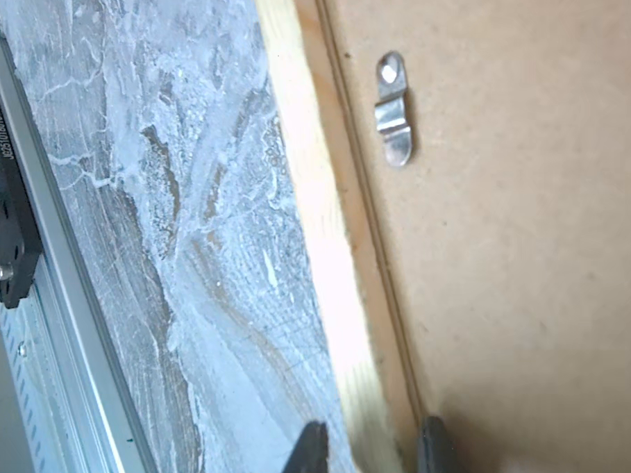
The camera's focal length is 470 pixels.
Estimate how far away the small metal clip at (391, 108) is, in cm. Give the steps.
Actual size ≈ 2.3 cm
Edge pixels: (386, 54), (398, 166)
Apparent size = √((398 − 386)² + (166 − 54)²) = 113 px
Depth = focal length × actual size / apparent size = 470 × 2.3 / 113 = 9.6 cm
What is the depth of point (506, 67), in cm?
8.5
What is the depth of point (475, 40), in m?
0.089
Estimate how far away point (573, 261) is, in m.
0.080
